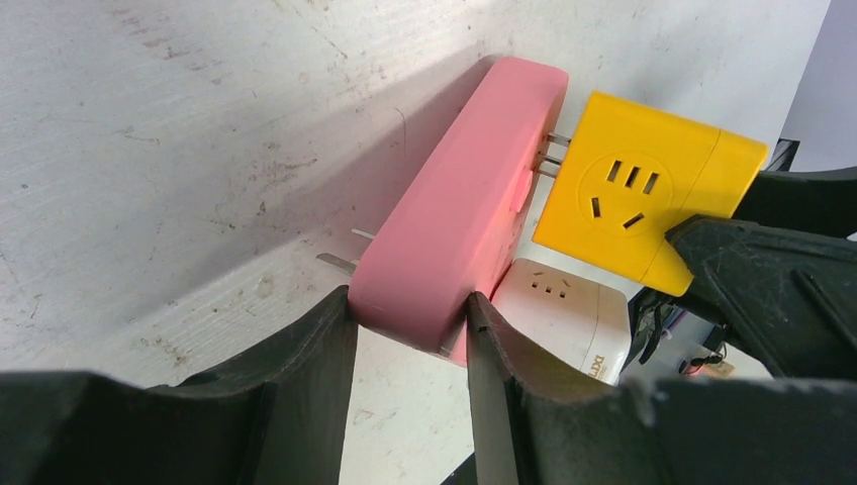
If the yellow plug near (656, 169) were moved farther out on its current side of the gripper, which way would it go in the image, left or right?
Answer: right
Looking at this photo, which side of the pink socket block near (439, 255) holds the yellow plug near (656, 169), left or right?
Answer: right
If the photo is cropped starting at the lower edge, would the yellow plug near (656, 169) be removed before the pink socket block near (439, 255)?
Answer: no
